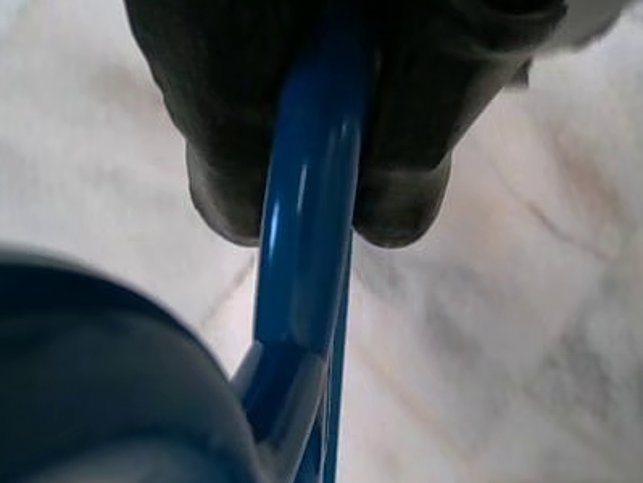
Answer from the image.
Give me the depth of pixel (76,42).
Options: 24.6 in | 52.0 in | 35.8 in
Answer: 24.6 in
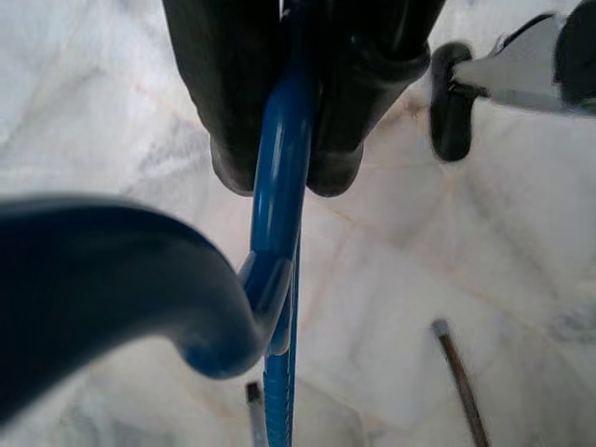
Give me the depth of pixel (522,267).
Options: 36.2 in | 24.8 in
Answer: 24.8 in
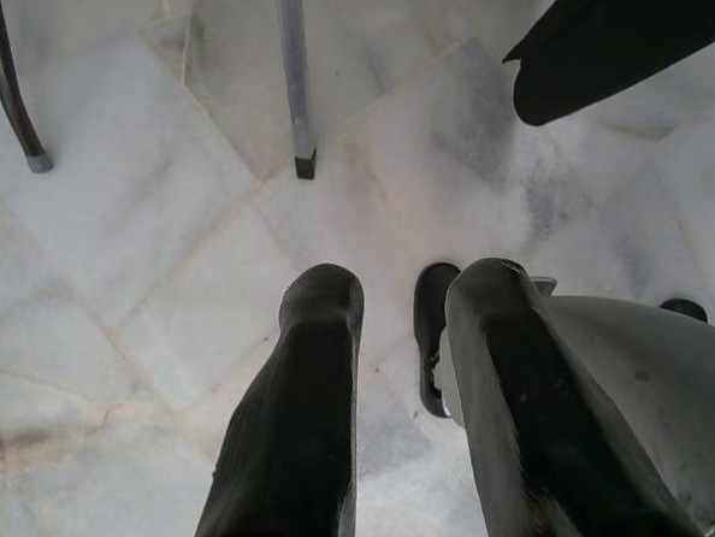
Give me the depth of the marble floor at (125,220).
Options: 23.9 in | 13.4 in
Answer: 23.9 in
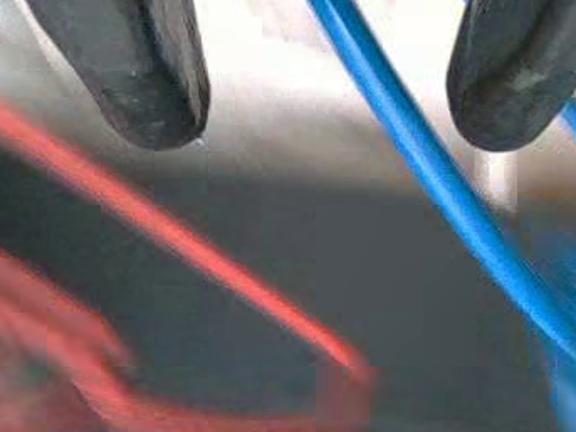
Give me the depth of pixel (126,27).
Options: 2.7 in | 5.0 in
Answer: 2.7 in
